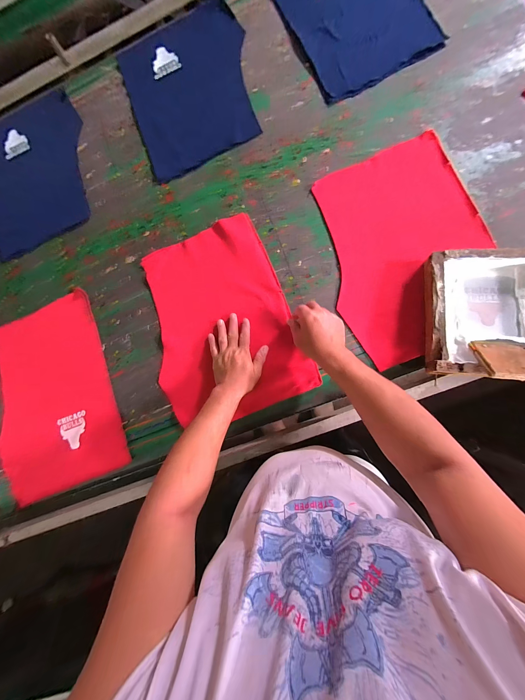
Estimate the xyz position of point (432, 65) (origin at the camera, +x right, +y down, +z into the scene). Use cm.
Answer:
(40.9, -68.4, 58.1)

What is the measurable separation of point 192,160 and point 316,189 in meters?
0.352

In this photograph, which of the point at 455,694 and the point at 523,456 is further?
the point at 523,456

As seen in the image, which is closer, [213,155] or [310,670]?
[310,670]

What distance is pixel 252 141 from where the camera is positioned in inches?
25.29

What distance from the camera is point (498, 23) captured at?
1.872 ft

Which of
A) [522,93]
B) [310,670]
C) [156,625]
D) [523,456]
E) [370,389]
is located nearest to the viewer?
[310,670]

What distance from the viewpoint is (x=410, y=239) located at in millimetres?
554

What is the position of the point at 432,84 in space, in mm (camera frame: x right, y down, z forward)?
(407, -635, 577)

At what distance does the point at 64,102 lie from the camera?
0.757m

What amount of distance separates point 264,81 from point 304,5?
0.230 meters

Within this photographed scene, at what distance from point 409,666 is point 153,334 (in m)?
0.646

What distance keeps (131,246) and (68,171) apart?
0.485m

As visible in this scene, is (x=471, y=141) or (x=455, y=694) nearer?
(x=455, y=694)

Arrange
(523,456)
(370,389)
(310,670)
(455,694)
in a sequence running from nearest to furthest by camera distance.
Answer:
1. (455,694)
2. (310,670)
3. (370,389)
4. (523,456)

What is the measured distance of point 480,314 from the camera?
506mm

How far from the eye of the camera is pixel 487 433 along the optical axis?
4.893ft

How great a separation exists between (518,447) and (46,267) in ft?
7.429

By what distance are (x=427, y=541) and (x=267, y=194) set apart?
718 millimetres

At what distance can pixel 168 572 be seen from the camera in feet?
0.922

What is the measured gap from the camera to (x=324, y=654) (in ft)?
0.607

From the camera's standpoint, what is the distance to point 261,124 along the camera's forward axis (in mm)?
645

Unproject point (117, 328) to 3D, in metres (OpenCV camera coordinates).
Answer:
(-0.384, -0.058, 0.639)
